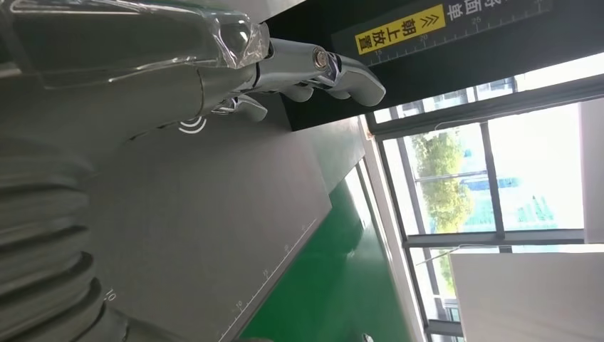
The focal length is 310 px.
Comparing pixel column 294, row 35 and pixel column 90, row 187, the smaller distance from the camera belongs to pixel column 90, row 187.
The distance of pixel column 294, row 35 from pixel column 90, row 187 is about 0.278m.
